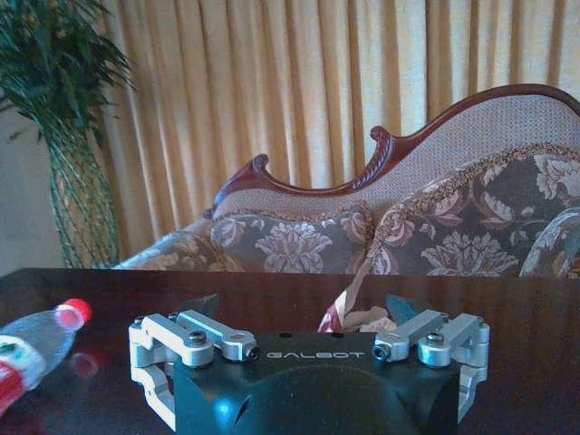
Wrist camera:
What's the z-distance of the point at (555, 45) from the camera (m)? Answer in a sentence.
=> The depth of the point at (555, 45) is 1.75 m.
The point at (410, 178) is it farther from camera than the point at (455, 87)?
=> No.
If you measured from the camera, would the point at (225, 38) or the point at (260, 166) be closer? Answer in a sentence.
=> Weighing the point at (225, 38) against the point at (260, 166) for camera distance, the nearer is the point at (260, 166).
Less than 2.4 m between the lens and the point at (502, 64)?
=> Yes.
Depth estimate for the point at (222, 210), please. Give it in m. Answer in a sentence.
=> The distance between the camera and the point at (222, 210) comes out to 1.76 m.
